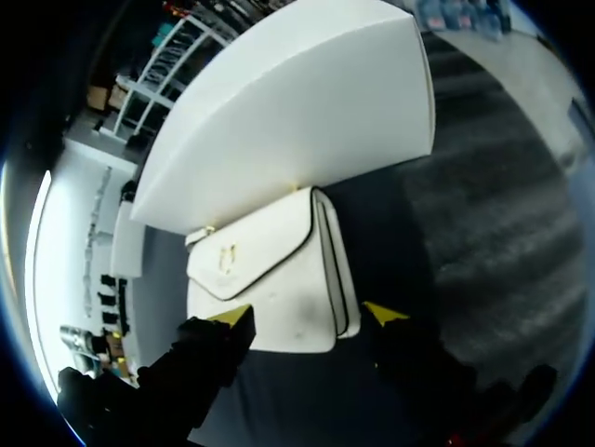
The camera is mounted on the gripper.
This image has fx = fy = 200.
### How far does the bag @ (271, 265) sit from point (272, 168)?
About 9.3 cm apart.

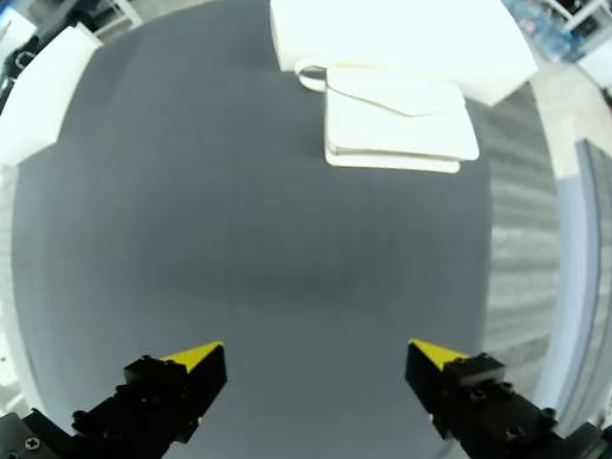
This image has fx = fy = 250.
### How far does the bag @ (398, 122) sit from point (181, 99)?
About 33.8 cm apart.

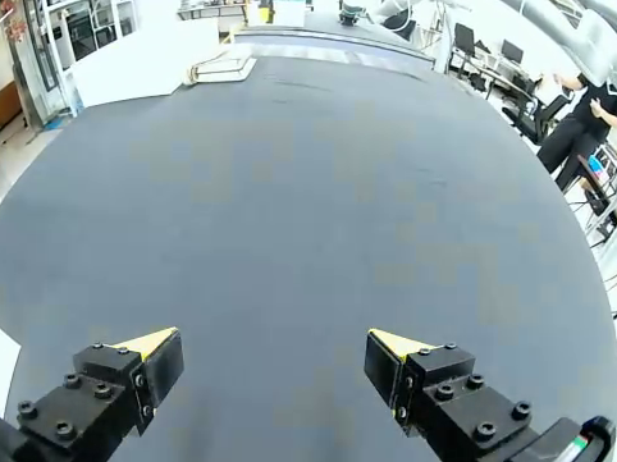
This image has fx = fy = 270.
### How far does the bag @ (223, 68) sit from point (58, 280)?
About 64.4 cm apart.

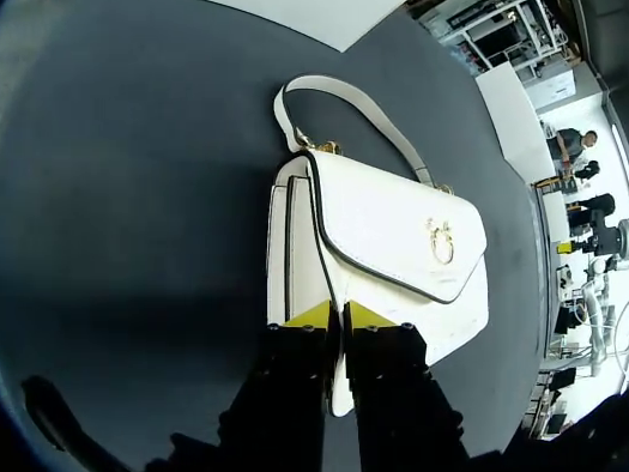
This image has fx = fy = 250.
### How far does point (489, 35) sit from the white leather flap handbag @ (375, 241)?
About 388.9 cm apart.

